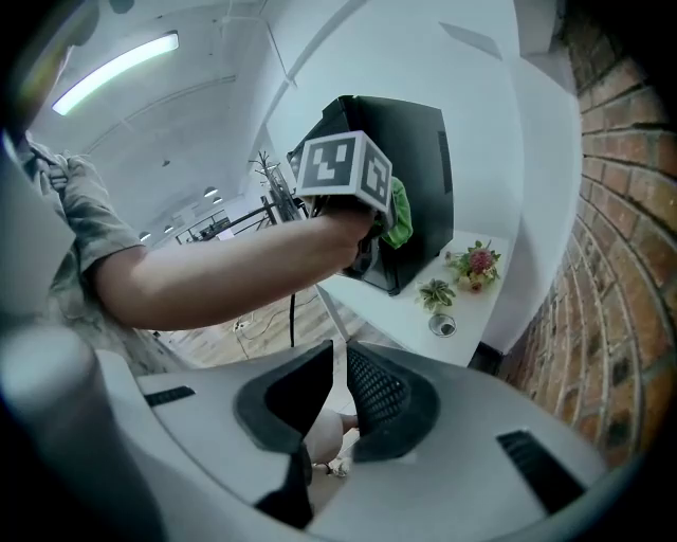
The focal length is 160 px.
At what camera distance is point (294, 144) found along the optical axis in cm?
139.4

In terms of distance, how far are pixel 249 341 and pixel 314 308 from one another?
2.640 ft

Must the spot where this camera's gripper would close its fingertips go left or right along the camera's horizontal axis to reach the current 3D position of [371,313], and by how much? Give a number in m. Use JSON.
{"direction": "right", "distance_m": 0.089}

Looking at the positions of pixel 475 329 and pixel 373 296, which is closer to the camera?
pixel 475 329

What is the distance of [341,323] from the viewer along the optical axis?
1.113 m

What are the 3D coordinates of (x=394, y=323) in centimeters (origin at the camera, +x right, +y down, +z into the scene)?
(13.1, 14.5, 38.1)

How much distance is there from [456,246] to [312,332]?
1291mm

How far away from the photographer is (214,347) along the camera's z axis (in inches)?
58.54

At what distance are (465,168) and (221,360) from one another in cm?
245.0

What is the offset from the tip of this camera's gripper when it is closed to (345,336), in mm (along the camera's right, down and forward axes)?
(32, 489, 1074)

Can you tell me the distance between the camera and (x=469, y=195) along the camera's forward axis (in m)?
0.567

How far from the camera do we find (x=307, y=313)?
5.220 feet

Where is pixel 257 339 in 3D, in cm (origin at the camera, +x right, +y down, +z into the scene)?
(-88.4, 76.2, 147.0)

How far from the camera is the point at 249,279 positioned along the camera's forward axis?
13.3 centimetres

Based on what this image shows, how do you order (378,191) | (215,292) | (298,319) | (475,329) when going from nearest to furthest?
(215,292) < (378,191) < (475,329) < (298,319)

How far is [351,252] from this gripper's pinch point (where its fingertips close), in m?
0.104

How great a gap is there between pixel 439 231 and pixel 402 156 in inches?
11.47

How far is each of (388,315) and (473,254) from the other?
291 mm

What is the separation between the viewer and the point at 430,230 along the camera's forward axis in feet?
1.463

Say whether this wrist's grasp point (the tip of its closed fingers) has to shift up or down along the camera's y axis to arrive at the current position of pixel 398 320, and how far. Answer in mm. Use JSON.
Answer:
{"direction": "down", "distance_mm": 85}

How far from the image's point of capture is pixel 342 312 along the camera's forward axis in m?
1.438

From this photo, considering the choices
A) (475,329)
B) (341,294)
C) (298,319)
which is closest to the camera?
(475,329)

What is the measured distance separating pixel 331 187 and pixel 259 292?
0.118 meters

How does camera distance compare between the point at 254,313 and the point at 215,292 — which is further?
the point at 254,313

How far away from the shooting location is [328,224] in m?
0.163

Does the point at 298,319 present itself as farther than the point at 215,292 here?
Yes

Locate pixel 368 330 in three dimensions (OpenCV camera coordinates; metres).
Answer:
(0.213, 0.519, 1.224)
